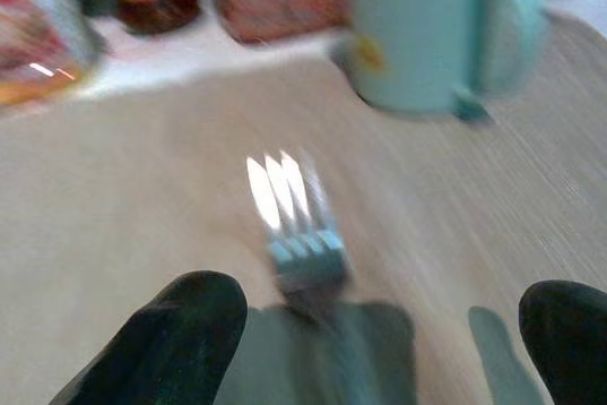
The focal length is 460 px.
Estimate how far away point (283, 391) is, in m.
0.141
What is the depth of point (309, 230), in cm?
18.7
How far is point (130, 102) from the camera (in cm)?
26.9
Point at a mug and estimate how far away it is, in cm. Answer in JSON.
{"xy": [442, 44], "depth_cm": 19.5}
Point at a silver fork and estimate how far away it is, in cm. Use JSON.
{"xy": [306, 250], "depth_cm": 17.9}
